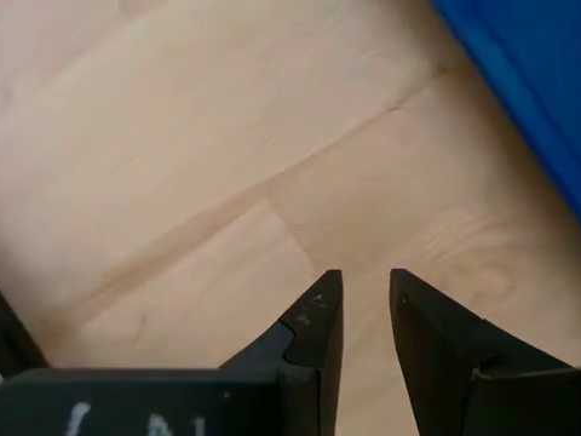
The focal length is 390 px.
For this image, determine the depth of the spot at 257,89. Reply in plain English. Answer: Seen from the camera, the spot at 257,89 lies at a depth of 16.0 cm.
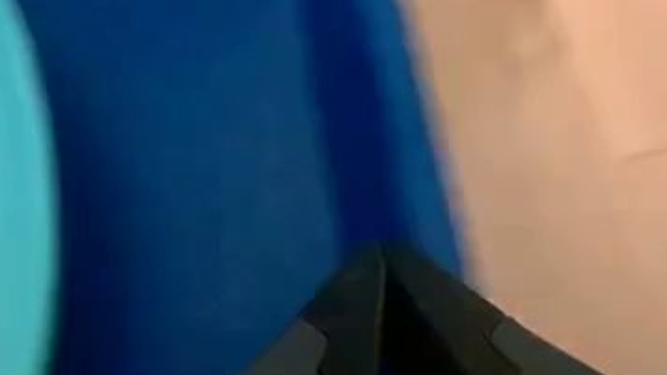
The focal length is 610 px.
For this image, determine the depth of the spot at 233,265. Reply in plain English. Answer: Seen from the camera, the spot at 233,265 lies at a depth of 13.1 cm.
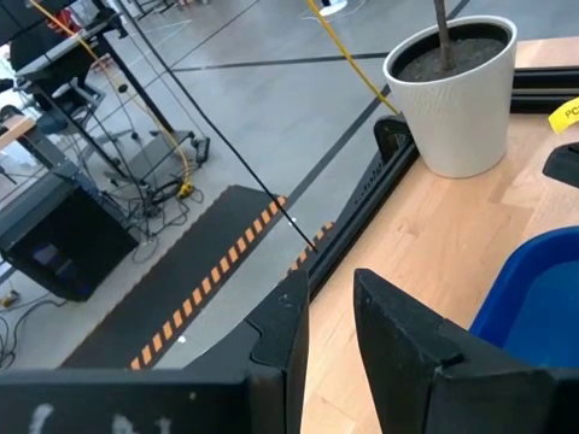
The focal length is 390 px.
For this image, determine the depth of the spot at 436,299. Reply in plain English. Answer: Seen from the camera, the spot at 436,299 lies at a depth of 35.4 cm.
